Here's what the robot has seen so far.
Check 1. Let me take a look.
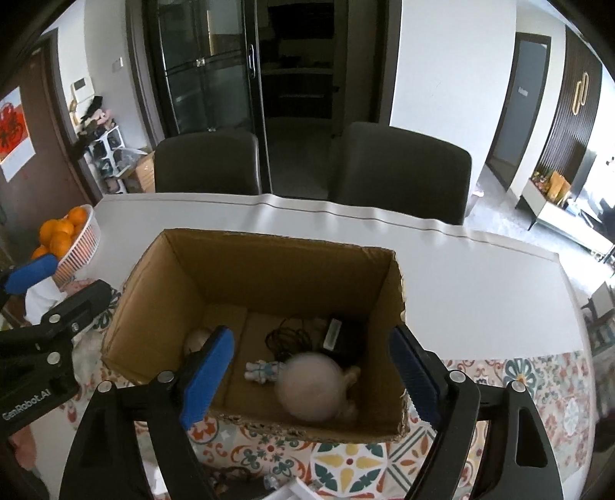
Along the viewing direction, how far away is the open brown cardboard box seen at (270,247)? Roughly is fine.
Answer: 0.21 meters
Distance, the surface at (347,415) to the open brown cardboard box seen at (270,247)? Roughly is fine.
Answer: 0.20 meters
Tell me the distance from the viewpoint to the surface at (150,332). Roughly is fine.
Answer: 0.20 meters
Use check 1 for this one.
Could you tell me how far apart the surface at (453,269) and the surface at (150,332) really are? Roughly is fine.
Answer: 0.47 meters
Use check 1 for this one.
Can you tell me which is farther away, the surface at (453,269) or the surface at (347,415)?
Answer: the surface at (453,269)
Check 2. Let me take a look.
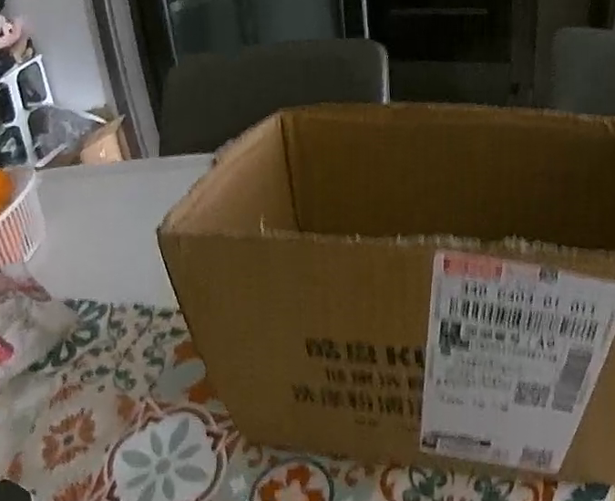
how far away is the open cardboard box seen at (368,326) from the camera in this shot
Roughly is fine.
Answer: 0.24 meters
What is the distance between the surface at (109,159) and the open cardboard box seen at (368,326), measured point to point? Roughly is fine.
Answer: 1.87 meters
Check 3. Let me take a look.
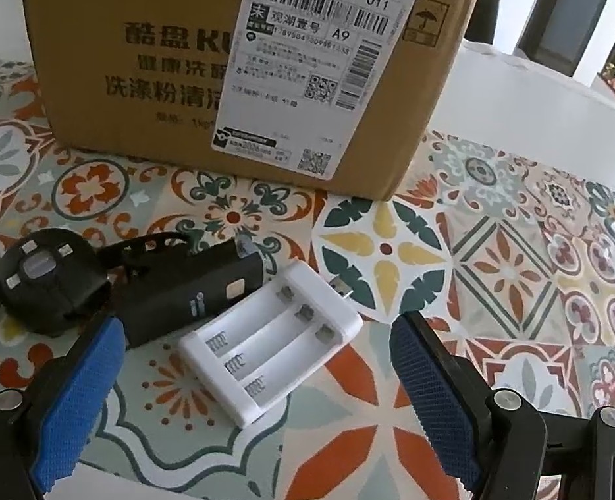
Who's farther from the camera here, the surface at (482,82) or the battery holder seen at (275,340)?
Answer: the surface at (482,82)
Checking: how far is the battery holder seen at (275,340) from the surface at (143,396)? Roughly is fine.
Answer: 0.07 meters
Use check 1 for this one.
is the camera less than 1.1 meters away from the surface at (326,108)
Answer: nope
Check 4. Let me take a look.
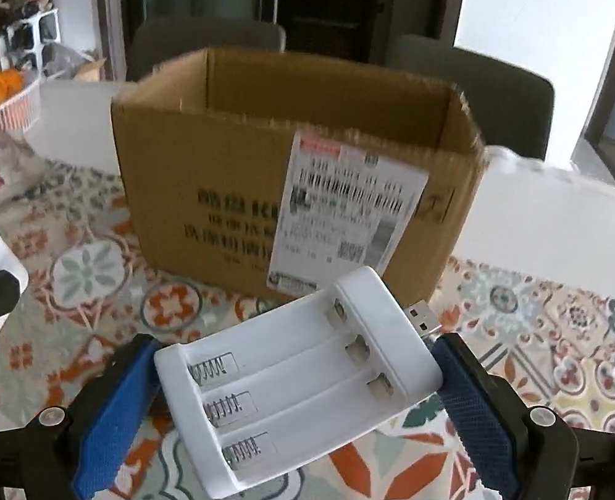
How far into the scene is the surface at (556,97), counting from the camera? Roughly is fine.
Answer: 1.16 meters
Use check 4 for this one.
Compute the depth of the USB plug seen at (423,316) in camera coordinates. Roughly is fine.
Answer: 0.13 meters
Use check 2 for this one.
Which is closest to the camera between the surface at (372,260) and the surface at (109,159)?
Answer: the surface at (372,260)
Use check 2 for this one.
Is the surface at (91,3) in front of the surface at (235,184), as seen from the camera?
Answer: nope
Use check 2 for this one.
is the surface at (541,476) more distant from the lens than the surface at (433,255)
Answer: yep
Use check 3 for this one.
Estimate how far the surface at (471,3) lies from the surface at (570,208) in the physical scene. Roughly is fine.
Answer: 0.25 meters
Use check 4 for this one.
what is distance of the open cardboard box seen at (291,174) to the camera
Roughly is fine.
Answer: 0.22 meters
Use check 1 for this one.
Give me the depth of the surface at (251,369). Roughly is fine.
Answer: 0.26 meters
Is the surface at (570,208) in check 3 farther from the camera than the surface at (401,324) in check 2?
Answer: yep
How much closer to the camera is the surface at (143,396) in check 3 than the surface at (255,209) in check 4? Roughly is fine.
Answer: 0.08 meters
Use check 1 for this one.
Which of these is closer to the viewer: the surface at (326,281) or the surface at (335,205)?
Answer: the surface at (326,281)
